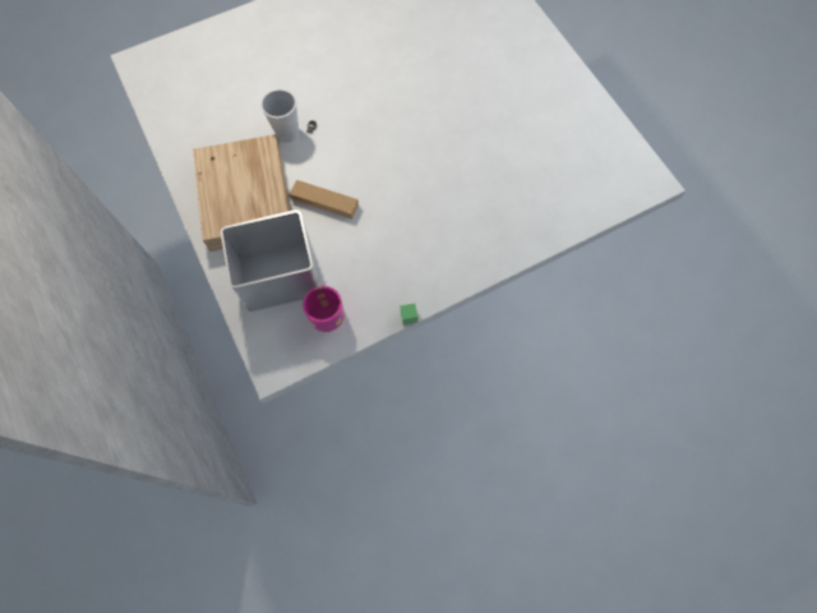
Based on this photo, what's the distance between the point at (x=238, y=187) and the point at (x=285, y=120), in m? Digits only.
0.16
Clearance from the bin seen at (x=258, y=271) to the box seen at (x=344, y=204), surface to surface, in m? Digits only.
0.07
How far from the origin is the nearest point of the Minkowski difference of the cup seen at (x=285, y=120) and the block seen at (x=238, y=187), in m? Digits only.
0.01
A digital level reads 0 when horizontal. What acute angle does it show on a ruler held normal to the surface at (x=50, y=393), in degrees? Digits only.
0
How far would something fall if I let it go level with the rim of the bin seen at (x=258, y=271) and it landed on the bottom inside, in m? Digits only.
0.11
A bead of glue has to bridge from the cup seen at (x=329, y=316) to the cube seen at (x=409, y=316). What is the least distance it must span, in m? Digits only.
0.10
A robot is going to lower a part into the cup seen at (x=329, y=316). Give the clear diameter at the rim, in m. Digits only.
0.06
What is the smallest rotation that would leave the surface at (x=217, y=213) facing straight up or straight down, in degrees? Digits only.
0
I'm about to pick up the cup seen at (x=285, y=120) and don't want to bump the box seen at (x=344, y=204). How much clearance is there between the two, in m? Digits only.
0.10
